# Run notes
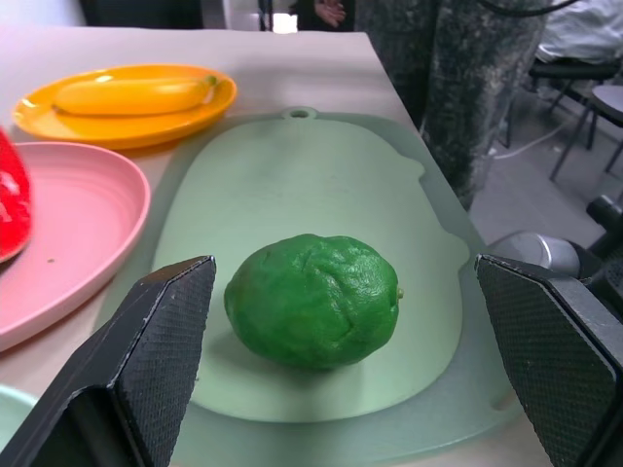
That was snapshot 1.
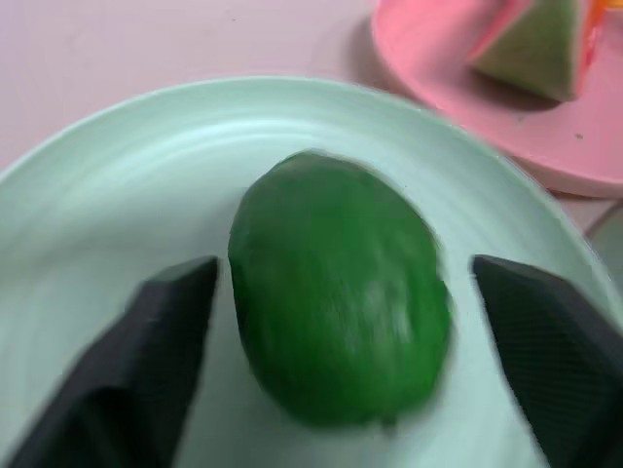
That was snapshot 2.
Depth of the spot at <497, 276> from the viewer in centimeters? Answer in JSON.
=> {"result_cm": 8.8}
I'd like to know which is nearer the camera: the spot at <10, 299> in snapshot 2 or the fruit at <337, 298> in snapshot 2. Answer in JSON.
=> {"result": "fruit at <337, 298> in snapshot 2"}
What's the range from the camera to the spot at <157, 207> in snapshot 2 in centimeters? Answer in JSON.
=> {"result_cm": 15.3}
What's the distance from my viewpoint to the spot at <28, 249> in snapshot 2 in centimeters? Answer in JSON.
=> {"result_cm": 13.3}
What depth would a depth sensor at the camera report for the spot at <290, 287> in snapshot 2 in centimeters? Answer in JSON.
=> {"result_cm": 8.2}
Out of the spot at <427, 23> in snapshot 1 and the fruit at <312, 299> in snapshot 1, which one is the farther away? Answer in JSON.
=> {"result": "spot at <427, 23> in snapshot 1"}
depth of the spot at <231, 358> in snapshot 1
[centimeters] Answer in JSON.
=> {"result_cm": 16.6}
